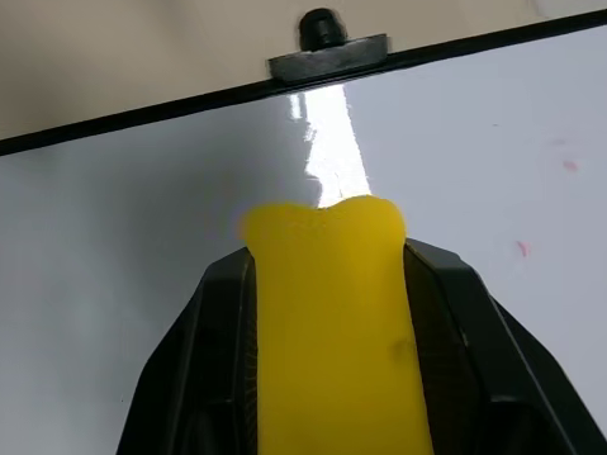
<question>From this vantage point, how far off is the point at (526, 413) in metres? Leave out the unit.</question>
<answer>0.062</answer>
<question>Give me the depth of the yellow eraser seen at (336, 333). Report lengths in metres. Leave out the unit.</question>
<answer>0.089</answer>
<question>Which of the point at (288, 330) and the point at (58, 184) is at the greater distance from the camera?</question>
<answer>point at (58, 184)</answer>
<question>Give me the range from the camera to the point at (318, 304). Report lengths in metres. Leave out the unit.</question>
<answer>0.091</answer>
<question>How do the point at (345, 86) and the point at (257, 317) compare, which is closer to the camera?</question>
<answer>point at (257, 317)</answer>
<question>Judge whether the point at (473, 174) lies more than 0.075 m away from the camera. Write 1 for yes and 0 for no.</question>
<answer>1</answer>
